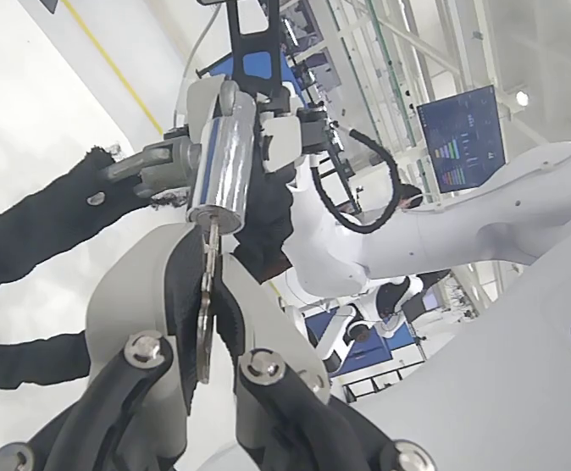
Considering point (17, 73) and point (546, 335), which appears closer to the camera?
point (546, 335)

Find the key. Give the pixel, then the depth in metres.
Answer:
(206, 323), 0.117 metres

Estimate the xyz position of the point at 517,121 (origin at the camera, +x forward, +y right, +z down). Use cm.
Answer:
(463.7, 235.6, -116.8)

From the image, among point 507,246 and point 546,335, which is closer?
point 546,335

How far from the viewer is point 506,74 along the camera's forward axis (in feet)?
16.09

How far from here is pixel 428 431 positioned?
1.170 feet

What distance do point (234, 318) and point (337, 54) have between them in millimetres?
5748

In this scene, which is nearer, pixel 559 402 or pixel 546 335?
pixel 559 402

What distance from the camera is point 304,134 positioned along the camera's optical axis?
210 millimetres

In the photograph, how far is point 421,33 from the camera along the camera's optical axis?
202.97 inches

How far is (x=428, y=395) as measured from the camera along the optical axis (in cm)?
37.8

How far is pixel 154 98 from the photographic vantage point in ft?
10.29

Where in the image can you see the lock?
(220, 166)

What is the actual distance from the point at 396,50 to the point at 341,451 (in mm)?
5906

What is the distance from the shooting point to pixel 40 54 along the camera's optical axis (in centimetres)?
50.0

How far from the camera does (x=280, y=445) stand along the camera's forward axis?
81 millimetres

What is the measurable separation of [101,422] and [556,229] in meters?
0.46

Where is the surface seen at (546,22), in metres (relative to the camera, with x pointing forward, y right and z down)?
(4.179, 2.403, -1.978)

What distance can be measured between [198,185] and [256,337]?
0.173 feet
